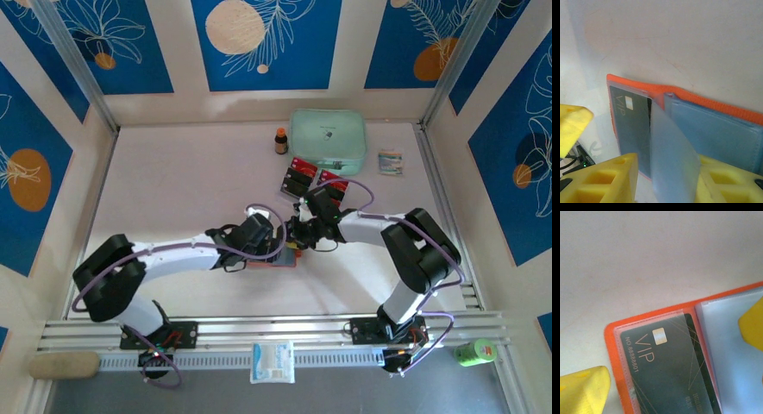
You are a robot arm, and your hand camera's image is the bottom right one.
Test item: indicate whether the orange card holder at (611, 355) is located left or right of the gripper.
left
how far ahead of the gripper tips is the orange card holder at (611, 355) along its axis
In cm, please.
3.1 cm
